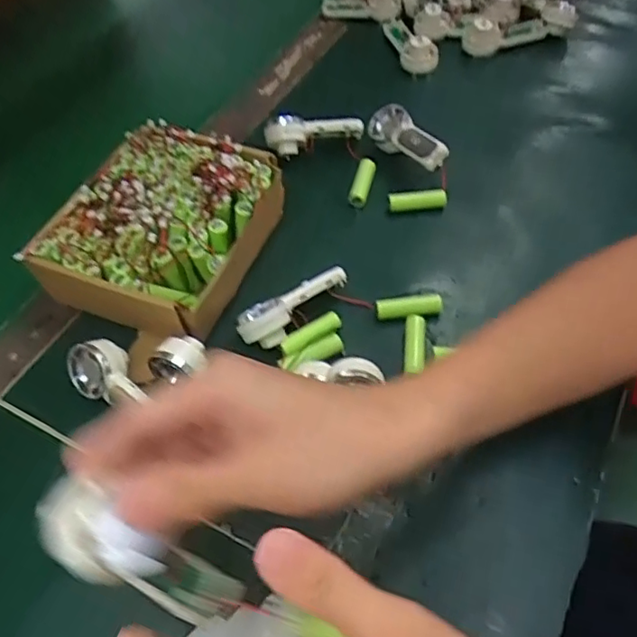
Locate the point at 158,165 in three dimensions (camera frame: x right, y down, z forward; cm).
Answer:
(-13.3, -12.7, 48.8)

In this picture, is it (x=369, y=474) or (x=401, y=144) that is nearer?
(x=369, y=474)

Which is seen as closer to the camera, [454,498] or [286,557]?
[286,557]

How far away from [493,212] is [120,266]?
313 mm

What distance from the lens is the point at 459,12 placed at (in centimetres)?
66.3

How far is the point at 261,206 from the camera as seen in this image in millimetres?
468

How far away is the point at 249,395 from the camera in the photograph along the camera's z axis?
0.248 m

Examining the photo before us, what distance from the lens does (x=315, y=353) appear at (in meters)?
0.432

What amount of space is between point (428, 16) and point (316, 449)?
594mm

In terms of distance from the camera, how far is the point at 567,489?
37.7cm

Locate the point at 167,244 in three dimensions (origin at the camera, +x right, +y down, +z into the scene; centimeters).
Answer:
(-11.1, -5.4, 43.1)

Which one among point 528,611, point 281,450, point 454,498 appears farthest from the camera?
point 454,498

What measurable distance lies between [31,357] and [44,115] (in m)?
0.745

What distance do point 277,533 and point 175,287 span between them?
0.917 feet

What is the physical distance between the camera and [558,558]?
1.165 ft

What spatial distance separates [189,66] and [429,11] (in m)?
0.749

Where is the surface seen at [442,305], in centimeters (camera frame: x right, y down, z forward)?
(9.6, -1.0, 45.7)

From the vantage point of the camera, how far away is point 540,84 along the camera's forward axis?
617 mm

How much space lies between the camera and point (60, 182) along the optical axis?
1.121 meters

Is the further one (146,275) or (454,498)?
(146,275)

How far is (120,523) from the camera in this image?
9.02 inches

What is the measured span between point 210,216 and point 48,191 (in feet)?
2.683

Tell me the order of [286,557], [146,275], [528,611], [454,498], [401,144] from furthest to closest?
[401,144] → [146,275] → [454,498] → [528,611] → [286,557]
